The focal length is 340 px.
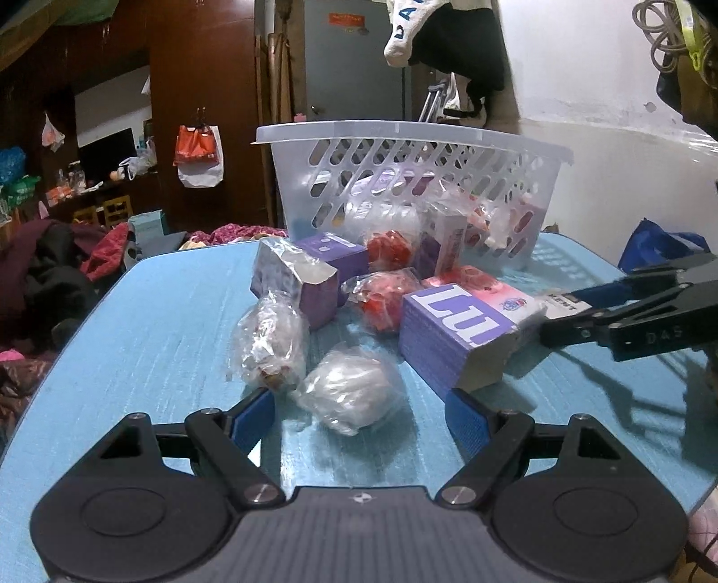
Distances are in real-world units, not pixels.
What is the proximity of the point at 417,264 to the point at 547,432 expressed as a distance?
172 mm

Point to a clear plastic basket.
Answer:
[404, 149]

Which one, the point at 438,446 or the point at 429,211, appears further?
the point at 429,211

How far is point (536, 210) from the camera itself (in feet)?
0.878

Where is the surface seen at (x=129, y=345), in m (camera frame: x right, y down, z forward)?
(-0.168, 0.020, 0.203)

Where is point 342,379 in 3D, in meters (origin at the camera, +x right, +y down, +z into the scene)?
(-0.007, 0.026, 0.138)

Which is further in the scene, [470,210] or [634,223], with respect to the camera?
[634,223]

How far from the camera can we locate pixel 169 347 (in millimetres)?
203

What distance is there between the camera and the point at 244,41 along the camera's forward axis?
1521 mm

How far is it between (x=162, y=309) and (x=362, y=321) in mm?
166

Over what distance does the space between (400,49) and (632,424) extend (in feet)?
3.972

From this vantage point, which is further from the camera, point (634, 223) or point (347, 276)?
point (634, 223)

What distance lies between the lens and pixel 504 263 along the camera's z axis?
0.968ft

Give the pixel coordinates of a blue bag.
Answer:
(658, 247)

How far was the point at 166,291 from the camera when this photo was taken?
0.880 feet

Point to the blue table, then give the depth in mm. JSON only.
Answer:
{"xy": [157, 324], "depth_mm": 227}

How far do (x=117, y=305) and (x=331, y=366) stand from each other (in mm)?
238

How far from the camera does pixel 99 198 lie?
1.881 m

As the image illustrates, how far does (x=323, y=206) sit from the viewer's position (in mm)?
263

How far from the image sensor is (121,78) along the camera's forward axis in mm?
1705
